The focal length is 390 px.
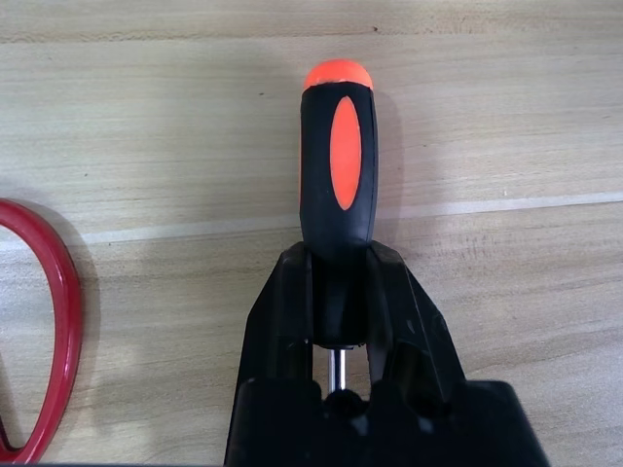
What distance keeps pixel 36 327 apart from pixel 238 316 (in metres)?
0.06

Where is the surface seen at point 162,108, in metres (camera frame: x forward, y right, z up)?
(0.127, -0.049, 0.041)

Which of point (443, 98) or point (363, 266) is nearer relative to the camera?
point (363, 266)

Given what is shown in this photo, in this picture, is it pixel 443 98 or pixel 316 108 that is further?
pixel 443 98

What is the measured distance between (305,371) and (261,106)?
3.59 inches

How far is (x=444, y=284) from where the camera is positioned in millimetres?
129

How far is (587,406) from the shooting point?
0.13 metres

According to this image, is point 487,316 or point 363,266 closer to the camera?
point 363,266

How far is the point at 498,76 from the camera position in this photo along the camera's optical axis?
14.1cm

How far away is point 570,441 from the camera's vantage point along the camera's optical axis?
0.13 meters

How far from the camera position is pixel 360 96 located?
0.349 feet

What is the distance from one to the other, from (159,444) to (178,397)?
0.01m

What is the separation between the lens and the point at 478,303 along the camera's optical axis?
0.13 metres

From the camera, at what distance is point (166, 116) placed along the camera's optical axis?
0.13 meters

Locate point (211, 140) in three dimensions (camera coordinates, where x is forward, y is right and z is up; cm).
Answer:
(12.7, -3.2, 3.1)

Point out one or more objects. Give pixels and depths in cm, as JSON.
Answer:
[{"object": "screwdriver", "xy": [338, 160], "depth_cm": 10.5}]

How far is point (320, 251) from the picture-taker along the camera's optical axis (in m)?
0.11

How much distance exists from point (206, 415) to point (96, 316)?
0.148 ft
